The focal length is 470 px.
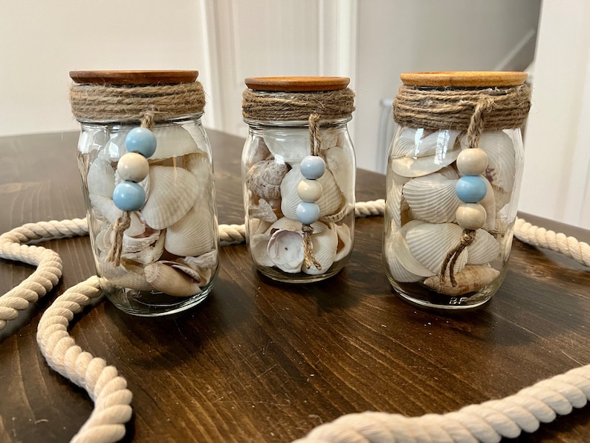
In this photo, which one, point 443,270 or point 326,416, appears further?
point 443,270

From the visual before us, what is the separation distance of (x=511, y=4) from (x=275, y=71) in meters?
1.14

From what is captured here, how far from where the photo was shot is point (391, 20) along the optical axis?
2.03m

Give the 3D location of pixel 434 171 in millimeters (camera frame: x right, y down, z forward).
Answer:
(116, -42, 390)

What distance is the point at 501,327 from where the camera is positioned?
1.30 ft

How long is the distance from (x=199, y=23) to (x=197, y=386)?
2.03 meters

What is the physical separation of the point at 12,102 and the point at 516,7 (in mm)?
2265

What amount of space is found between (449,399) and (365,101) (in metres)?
1.89

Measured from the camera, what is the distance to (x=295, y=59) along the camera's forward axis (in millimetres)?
2199

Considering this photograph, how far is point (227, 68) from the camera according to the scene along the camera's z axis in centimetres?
212

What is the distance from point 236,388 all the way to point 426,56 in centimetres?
210

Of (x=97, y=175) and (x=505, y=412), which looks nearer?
(x=505, y=412)

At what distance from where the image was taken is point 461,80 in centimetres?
36

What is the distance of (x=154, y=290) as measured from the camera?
1.35 feet

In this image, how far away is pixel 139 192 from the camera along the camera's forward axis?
0.35 meters

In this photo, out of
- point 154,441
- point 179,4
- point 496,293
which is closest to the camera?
point 154,441

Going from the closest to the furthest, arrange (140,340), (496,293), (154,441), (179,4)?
1. (154,441)
2. (140,340)
3. (496,293)
4. (179,4)

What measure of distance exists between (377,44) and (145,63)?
1016 millimetres

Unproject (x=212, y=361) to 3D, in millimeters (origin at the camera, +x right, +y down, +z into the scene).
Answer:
(-63, 107, 355)

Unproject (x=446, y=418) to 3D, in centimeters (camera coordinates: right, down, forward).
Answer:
(9, 12, 28)

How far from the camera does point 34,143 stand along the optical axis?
1368 mm

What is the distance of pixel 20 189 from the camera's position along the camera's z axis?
860 millimetres
